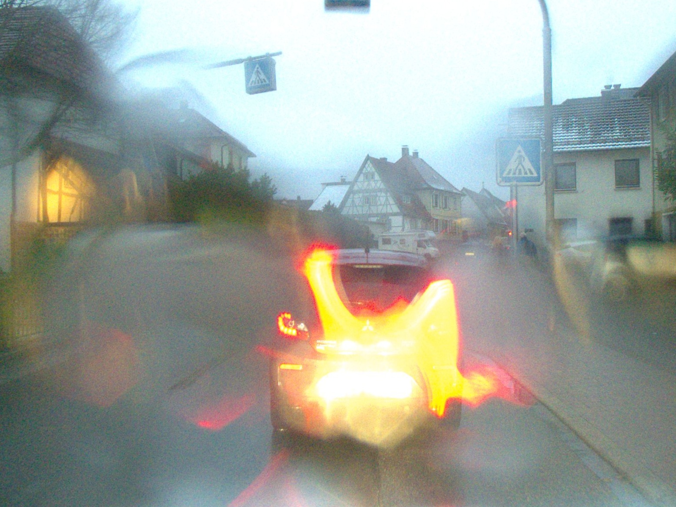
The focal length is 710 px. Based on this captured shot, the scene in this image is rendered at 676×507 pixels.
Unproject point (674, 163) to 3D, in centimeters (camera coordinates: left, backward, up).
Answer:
(-744, -1532, 190)

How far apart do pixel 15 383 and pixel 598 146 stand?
32669mm

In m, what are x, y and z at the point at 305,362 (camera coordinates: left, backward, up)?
(0.25, -5.48, -0.80)

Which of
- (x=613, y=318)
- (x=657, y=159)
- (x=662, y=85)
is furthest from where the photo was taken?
(x=662, y=85)

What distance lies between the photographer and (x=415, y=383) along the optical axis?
540cm

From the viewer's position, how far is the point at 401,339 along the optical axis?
18.1 ft

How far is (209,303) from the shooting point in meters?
18.7

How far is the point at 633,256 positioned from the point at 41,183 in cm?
1961

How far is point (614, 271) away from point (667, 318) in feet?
12.4

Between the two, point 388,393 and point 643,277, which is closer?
point 388,393

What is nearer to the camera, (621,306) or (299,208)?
(621,306)

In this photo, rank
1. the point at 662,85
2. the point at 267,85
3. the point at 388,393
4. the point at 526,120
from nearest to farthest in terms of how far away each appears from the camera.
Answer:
the point at 388,393 → the point at 267,85 → the point at 662,85 → the point at 526,120

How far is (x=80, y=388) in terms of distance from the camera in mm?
7605

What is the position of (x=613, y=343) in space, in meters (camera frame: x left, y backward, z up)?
(-4.04, -10.21, -1.26)

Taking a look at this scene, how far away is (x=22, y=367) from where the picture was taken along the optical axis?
30.3ft

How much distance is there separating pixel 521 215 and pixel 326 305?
3287cm

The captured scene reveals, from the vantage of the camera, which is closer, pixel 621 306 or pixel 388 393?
pixel 388 393

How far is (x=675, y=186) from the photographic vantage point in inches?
581

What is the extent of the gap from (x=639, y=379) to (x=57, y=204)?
23205mm

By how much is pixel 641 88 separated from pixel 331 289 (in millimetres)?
27649

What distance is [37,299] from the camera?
35.6 ft

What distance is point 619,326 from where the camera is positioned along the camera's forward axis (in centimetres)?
1232

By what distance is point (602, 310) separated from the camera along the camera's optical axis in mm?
15090
